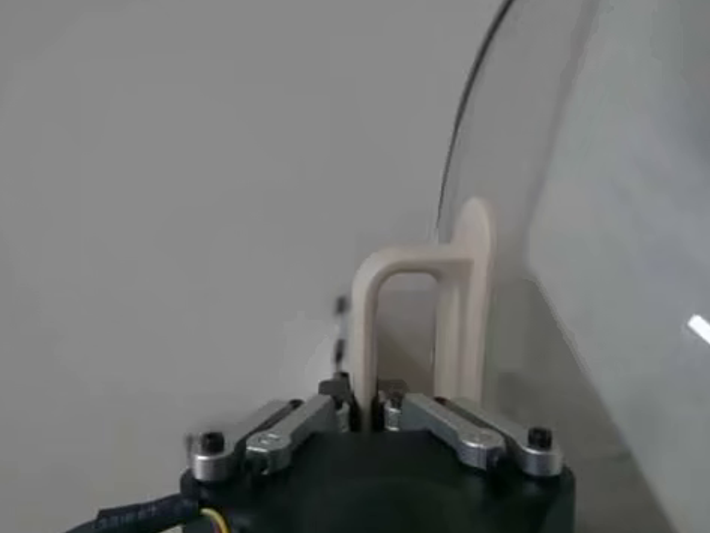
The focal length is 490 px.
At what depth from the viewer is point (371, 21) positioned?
0.456 m

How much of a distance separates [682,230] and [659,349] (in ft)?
0.277

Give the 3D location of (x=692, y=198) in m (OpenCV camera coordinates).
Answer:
(0.219, -0.044, 0.327)

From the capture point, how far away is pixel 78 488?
0.838 m

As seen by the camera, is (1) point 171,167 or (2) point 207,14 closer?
(2) point 207,14

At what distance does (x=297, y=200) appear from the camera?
56.0cm

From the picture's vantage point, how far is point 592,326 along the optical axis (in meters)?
0.440

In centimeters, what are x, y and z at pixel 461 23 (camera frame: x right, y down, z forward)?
(9.8, -22.6, 46.2)

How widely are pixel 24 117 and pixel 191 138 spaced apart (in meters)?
0.169

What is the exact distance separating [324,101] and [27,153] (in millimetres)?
324

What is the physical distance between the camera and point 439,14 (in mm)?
456

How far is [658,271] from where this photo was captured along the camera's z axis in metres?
0.359

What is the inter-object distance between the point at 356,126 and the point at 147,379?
483 millimetres

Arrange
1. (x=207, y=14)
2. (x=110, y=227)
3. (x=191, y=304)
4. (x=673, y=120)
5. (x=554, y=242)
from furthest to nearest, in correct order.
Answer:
(x=191, y=304), (x=110, y=227), (x=554, y=242), (x=207, y=14), (x=673, y=120)

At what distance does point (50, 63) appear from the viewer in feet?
1.511

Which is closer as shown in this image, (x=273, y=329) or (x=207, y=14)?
(x=207, y=14)

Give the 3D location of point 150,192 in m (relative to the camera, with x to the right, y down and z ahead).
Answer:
(-0.231, -0.083, 0.546)

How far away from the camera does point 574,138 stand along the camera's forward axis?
48.2 centimetres

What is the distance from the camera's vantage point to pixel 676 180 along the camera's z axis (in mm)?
343

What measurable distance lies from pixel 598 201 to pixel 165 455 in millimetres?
736

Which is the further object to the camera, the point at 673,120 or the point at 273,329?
the point at 273,329

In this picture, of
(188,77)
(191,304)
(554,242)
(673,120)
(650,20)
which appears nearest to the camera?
(673,120)

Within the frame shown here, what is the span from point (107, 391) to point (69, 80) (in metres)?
0.458
